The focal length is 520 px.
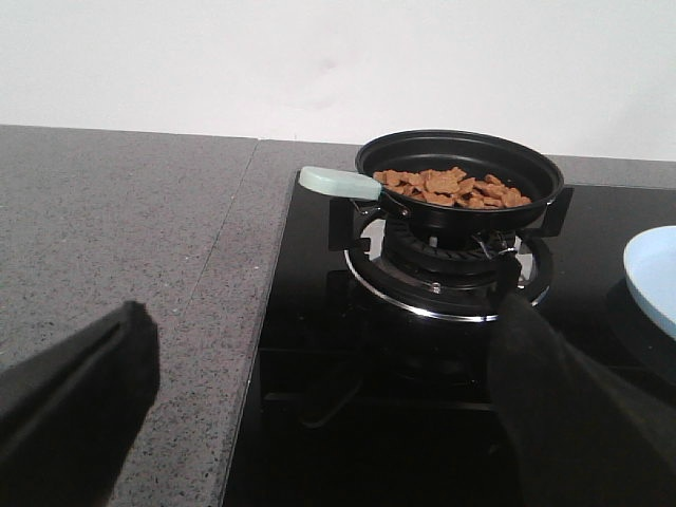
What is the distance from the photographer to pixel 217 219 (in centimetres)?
51.2

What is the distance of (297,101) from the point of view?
26.34 inches

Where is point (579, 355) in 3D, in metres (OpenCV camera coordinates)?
(0.038, 0.020, 0.081)

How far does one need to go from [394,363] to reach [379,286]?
0.239 feet

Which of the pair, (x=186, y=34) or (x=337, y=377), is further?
(x=186, y=34)

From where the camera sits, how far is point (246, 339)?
0.370m

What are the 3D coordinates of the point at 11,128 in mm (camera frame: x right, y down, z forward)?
(-430, -133, 685)

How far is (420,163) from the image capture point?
0.488 m

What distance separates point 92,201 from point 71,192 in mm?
32

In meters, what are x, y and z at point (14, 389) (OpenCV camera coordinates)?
(-0.042, 0.021, 0.068)

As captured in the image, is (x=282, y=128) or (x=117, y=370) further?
(x=282, y=128)

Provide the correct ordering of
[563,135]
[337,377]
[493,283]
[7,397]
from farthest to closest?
[563,135] > [493,283] > [337,377] > [7,397]

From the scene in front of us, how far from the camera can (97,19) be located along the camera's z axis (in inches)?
24.44

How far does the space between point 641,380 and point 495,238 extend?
132mm

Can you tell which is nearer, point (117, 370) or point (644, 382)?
point (117, 370)

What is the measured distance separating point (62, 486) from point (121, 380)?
1.7 centimetres

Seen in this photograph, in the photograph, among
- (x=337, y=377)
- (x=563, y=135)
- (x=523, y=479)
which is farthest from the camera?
(x=563, y=135)

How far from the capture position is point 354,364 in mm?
348

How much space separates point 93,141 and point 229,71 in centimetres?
19.4

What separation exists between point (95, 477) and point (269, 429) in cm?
23.6

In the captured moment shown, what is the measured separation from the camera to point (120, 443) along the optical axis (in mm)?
86

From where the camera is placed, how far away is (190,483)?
0.908 feet

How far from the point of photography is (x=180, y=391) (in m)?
0.328
